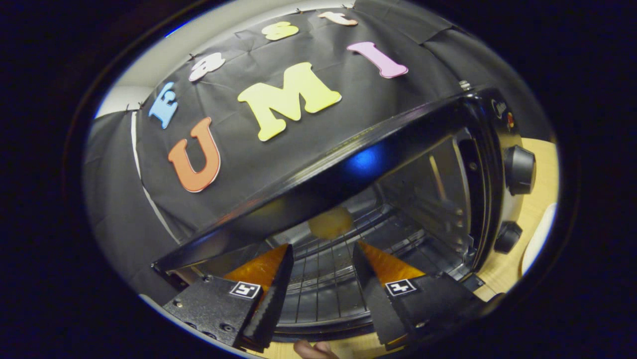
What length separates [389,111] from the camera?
501 millimetres

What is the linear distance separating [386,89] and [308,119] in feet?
1.15

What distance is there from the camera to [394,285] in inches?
2.40

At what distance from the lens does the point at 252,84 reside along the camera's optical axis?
514 millimetres

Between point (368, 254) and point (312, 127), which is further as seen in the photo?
point (312, 127)

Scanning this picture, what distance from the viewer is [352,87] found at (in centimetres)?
49.8

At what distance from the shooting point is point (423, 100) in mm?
485

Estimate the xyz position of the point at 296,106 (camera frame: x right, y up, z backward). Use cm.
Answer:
(-8.5, 32.1, -52.4)

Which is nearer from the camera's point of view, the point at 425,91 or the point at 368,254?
the point at 368,254

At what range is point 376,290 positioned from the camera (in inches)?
2.47

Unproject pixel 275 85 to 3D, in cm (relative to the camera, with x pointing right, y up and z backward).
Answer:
(-18.2, 45.4, -51.6)

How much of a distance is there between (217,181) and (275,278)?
61.7 centimetres

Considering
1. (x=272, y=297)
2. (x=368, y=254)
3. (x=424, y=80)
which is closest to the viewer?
(x=272, y=297)

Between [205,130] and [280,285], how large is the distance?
2.391 ft

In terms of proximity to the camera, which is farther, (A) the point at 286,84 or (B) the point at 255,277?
(A) the point at 286,84

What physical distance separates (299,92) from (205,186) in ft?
1.93

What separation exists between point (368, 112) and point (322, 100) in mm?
175

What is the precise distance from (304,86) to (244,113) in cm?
26.9

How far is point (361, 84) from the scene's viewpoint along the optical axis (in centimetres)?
49.2

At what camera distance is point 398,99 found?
0.49 meters

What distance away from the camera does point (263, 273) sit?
88 millimetres

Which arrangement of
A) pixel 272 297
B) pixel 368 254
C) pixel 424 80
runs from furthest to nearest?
pixel 424 80
pixel 368 254
pixel 272 297

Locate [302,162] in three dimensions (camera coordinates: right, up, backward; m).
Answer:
(-0.059, 0.083, -0.548)
